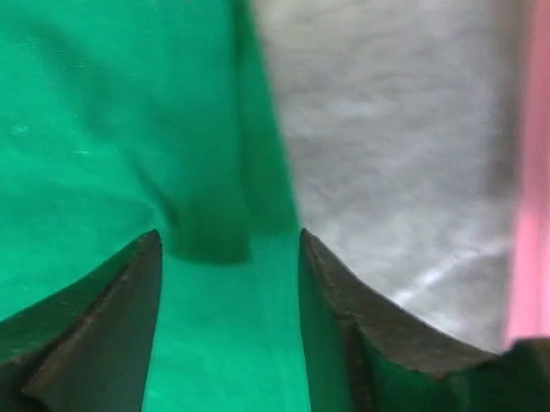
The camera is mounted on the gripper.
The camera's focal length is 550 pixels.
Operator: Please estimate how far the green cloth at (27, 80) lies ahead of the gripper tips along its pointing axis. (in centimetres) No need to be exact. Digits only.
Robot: 3
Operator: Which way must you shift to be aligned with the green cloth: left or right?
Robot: left
